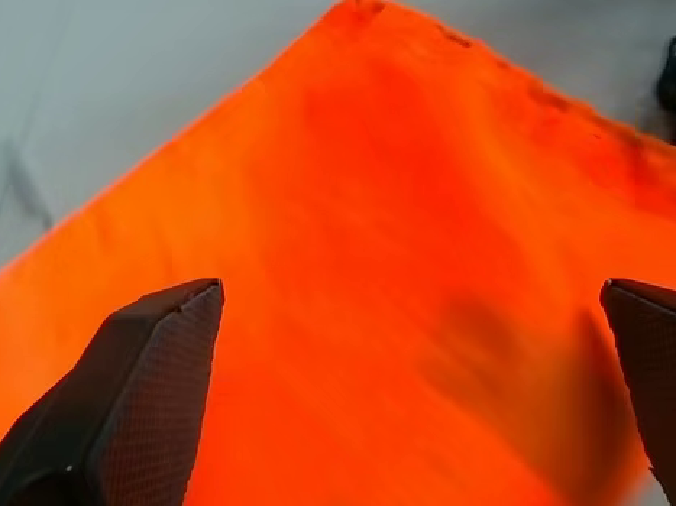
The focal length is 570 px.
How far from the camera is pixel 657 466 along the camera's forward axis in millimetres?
80

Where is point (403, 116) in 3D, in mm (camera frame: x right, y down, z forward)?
(17, -35, 143)

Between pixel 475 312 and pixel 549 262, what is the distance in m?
0.019

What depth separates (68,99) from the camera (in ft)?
0.688

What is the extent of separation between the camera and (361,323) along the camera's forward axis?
0.380ft

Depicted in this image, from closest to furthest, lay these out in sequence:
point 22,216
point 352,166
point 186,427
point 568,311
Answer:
point 186,427, point 568,311, point 352,166, point 22,216

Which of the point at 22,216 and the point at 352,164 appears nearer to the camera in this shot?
the point at 352,164

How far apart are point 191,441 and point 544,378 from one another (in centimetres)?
6.2

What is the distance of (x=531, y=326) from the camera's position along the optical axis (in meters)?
0.107

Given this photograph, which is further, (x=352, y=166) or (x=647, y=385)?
(x=352, y=166)

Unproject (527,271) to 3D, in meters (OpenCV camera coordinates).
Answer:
(0.038, 0.004, 0.114)

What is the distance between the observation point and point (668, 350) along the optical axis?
0.257 feet

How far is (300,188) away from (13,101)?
0.145 metres

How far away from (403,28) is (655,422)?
4.74 inches

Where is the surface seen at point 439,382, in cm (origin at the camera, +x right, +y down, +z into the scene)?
(1.9, 2.4, 10.6)

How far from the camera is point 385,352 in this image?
11.1 centimetres

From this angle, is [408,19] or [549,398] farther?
[408,19]

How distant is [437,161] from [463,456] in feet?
0.224

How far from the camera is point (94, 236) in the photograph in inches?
6.35

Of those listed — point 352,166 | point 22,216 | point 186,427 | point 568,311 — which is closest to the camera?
point 186,427

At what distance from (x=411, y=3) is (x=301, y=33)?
36 millimetres

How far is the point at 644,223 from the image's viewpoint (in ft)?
0.391

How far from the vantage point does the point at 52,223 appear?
0.180 metres
